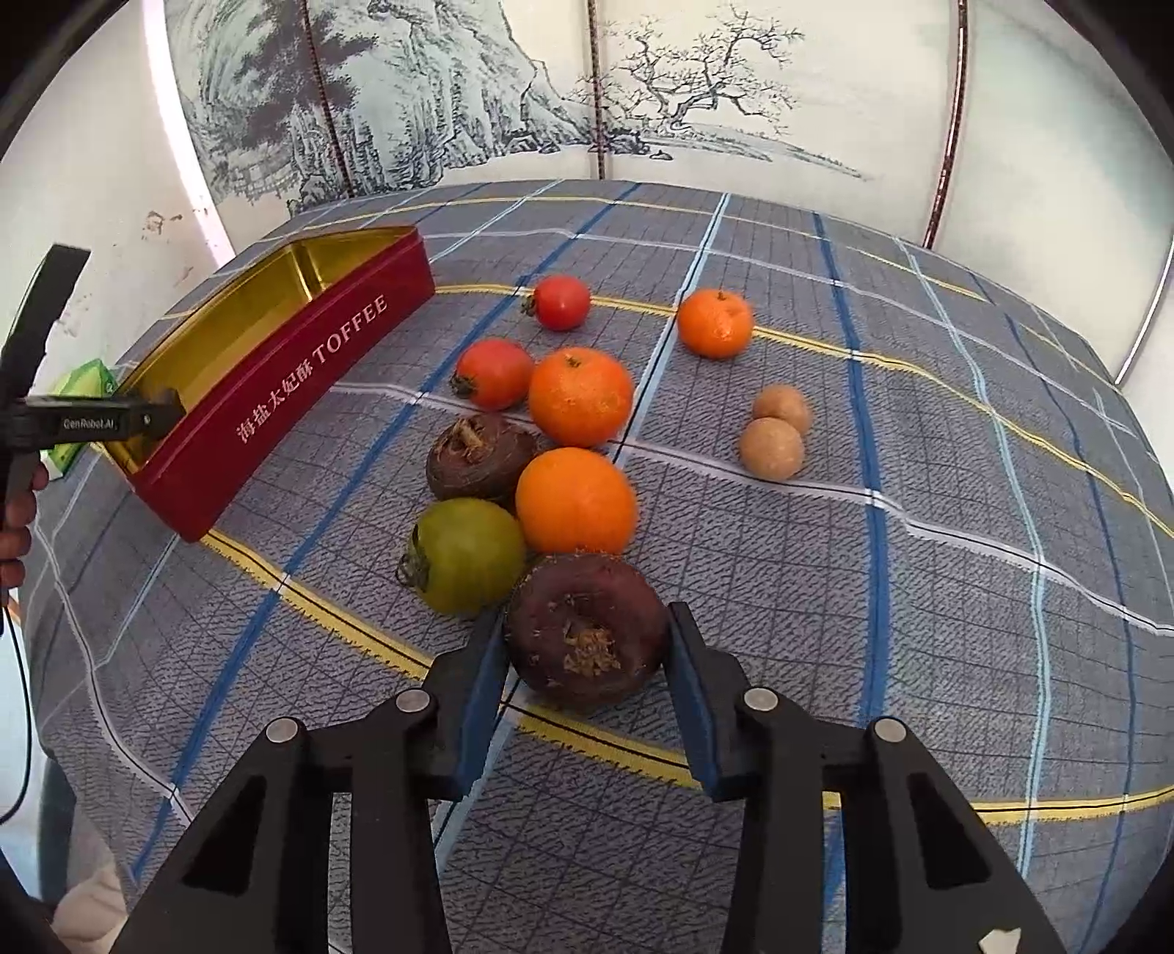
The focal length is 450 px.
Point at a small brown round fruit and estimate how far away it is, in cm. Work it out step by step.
Location: (585, 624)
Endpoints: (529, 574), (641, 686)
Size in pixels = √((641 − 529)² + (686 − 574)²) = 158 px
Real size ≈ 3.9 cm
Depth = focal length × real size / size in pixels = 450 × 3.9 / 158 = 11.1 cm
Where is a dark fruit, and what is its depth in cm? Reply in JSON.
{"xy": [478, 455], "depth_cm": 15.0}
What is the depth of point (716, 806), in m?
0.099
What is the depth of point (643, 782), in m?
0.107
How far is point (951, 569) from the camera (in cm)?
13.5
